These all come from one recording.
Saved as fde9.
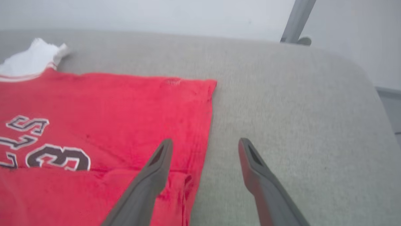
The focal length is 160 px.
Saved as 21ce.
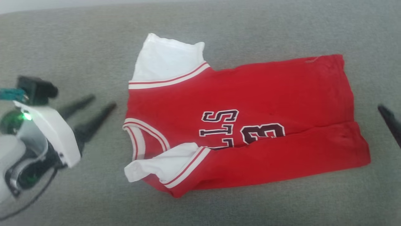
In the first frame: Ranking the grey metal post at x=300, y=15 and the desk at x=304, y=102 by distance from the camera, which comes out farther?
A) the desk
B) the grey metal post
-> B
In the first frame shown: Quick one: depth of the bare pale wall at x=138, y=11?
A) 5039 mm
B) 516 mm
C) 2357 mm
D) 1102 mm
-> B
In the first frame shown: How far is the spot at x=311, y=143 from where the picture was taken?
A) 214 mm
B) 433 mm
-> A
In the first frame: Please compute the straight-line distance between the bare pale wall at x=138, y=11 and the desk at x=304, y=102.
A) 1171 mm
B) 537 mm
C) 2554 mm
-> B
